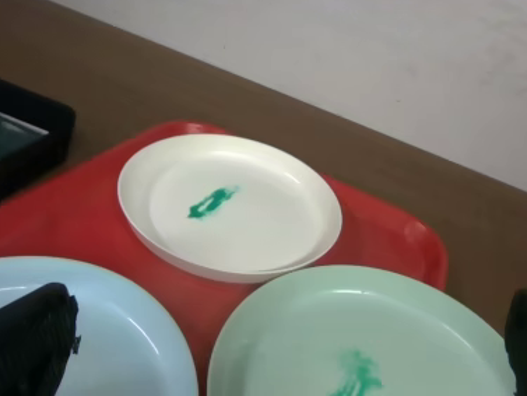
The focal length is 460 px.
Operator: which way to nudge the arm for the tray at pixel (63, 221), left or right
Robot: Left, judging by the image.
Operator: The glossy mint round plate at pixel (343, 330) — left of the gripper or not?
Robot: no
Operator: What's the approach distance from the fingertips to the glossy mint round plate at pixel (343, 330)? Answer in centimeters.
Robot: About 15.3 cm, forward only.
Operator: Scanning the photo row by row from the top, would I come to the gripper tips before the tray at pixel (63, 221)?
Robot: No.
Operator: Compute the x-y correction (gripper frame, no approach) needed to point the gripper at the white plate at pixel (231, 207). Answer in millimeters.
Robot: Go 51 mm to the left and 146 mm down.
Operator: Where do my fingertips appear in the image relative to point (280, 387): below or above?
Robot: The fingertips appear above point (280, 387) in the image.
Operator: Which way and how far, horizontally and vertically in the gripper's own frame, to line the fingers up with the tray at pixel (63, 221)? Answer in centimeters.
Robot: The alignment correction needed for the tray at pixel (63, 221) in the end effector's frame is 16.8 cm to the left and 12.1 cm down.
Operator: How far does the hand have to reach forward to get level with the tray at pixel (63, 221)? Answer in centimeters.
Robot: Close to 20.7 cm.
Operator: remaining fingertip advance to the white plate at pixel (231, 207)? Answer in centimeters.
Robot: Roughly 26.6 cm.
